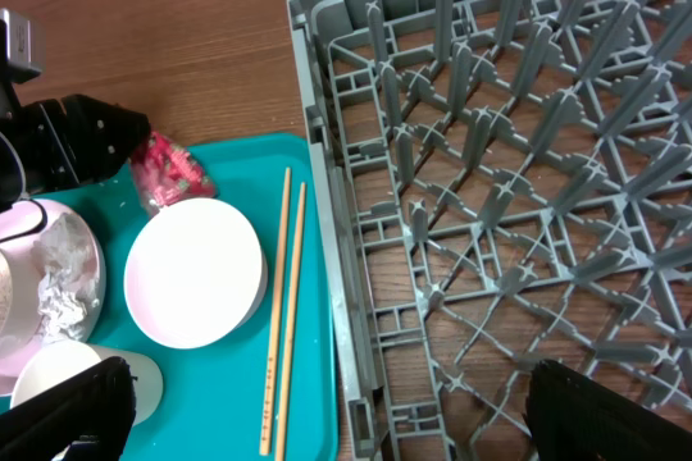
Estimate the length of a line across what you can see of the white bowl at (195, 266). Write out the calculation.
True span ≈ 11.6 cm
Edges: (125, 296), (260, 251)
Apparent span = √((260 - 125)² + (296 - 251)²) = 142 px
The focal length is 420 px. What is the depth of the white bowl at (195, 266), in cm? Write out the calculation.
Distance from the camera = focal length · true span / apparent span = 420 · 11.6 / 142 = 34.3 cm
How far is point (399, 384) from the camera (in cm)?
31.5
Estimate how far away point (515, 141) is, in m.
0.34
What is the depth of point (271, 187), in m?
0.39
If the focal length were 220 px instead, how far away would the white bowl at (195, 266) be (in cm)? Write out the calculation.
Distance from the camera = focal length · true span / apparent span = 220 · 11.6 / 142 = 18.0 cm
